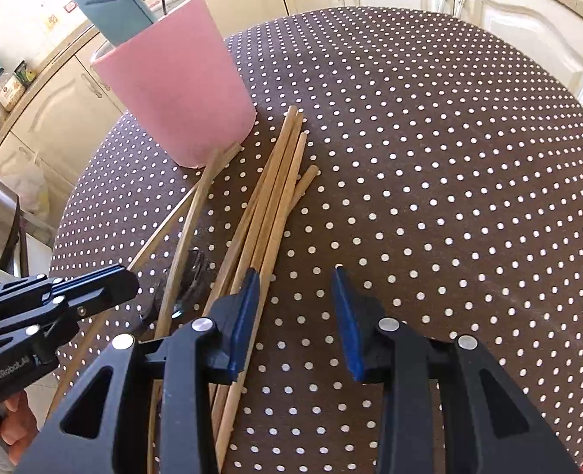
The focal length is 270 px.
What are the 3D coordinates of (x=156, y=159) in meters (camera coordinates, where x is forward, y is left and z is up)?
(0.201, 0.116, 0.063)

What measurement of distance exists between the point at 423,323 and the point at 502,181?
102mm

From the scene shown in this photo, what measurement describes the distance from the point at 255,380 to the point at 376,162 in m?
0.14

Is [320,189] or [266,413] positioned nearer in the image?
[266,413]

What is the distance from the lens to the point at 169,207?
0.18 m

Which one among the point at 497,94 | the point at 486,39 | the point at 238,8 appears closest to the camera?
the point at 497,94

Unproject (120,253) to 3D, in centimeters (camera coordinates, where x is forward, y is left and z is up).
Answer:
(17.2, 12.9, -1.6)

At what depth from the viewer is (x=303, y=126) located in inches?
6.86

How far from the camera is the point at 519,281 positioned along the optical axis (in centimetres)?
10.5

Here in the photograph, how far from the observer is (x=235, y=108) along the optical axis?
157 mm

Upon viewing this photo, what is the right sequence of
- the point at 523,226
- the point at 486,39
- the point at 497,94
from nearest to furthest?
the point at 523,226 < the point at 497,94 < the point at 486,39

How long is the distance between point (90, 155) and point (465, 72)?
4.256 feet

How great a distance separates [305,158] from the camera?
0.539 ft

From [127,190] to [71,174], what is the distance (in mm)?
1139

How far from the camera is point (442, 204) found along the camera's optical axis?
0.434ft

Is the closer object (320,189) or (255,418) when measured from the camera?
(255,418)

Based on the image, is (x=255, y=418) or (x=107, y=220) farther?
(x=107, y=220)

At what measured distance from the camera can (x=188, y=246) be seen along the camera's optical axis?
5.88 inches

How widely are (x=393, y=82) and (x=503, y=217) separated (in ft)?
0.43

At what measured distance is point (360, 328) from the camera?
8.2 cm

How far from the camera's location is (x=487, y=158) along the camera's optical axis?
134 millimetres

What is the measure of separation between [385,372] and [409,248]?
0.254 ft

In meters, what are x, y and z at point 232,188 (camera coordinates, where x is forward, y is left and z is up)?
(0.168, 0.038, 0.031)
